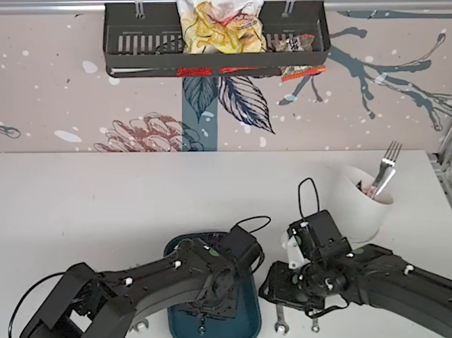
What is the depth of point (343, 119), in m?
1.216
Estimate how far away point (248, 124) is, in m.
1.231
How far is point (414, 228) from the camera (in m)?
1.106
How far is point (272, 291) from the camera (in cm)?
83.2
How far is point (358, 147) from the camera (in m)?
1.261
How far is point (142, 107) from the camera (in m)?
1.193
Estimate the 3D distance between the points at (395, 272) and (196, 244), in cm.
27.1
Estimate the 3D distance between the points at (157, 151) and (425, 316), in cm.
80.9
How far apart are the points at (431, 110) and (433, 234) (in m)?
0.320
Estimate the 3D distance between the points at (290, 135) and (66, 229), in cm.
58.0
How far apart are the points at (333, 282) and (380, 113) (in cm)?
67.0
